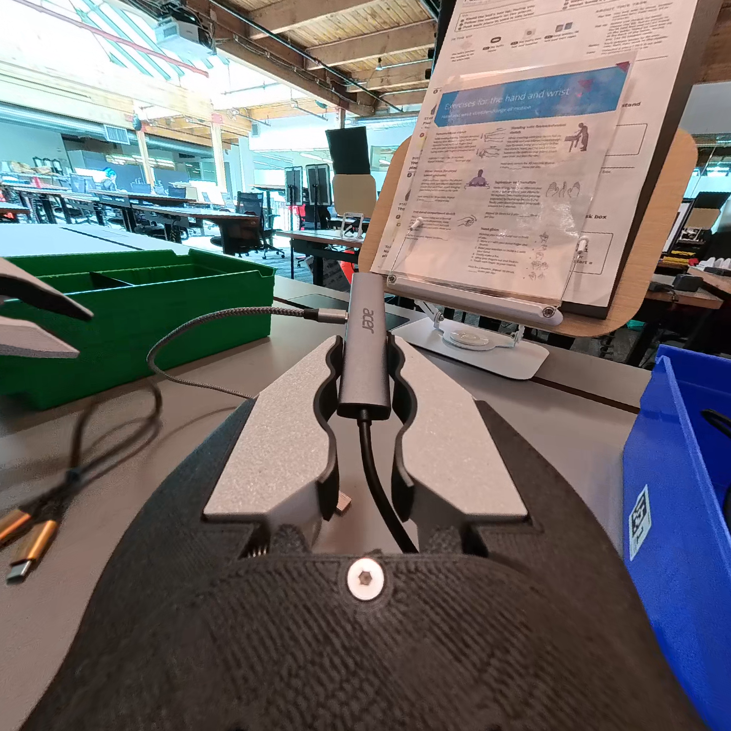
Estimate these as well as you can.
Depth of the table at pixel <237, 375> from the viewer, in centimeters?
approximately 35.9 cm
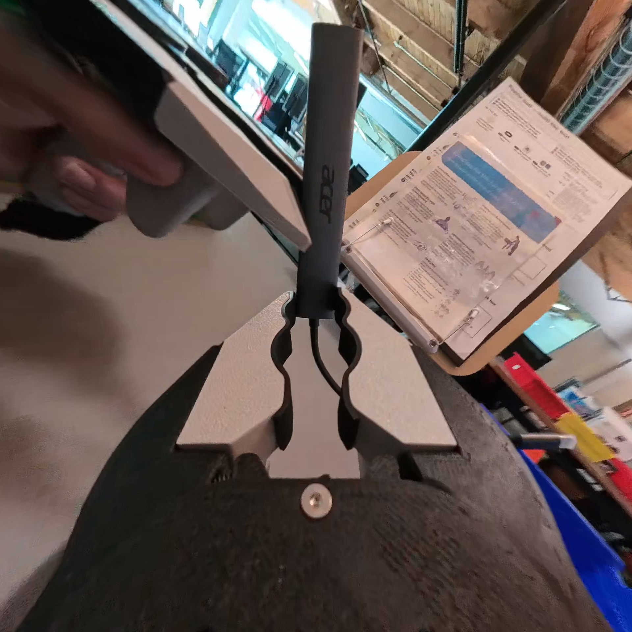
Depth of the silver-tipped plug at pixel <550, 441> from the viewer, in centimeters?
approximately 26.0 cm
